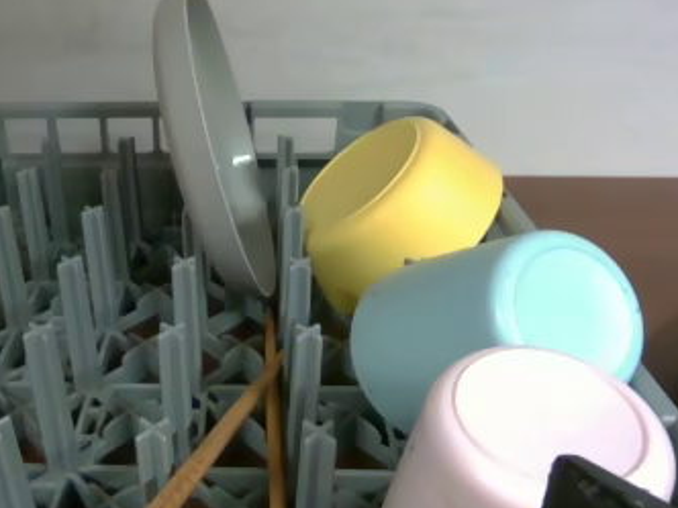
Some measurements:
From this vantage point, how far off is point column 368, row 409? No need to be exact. 13 in
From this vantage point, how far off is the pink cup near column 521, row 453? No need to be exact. 7 in
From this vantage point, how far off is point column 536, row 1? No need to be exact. 23 in
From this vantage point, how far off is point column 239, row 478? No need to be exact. 11 in
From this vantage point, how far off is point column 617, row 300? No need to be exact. 9 in
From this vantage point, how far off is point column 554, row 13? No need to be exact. 23 in
